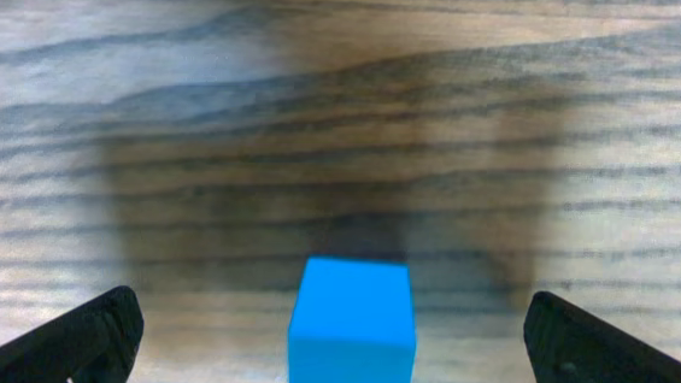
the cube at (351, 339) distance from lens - 7.8cm
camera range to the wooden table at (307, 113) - 8.6cm
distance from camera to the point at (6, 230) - 10.4cm
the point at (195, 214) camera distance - 9.8cm
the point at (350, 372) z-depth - 8.1cm
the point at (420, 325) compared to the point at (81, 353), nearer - the point at (81, 353)
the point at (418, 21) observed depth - 7.8cm
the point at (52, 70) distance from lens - 8.6cm
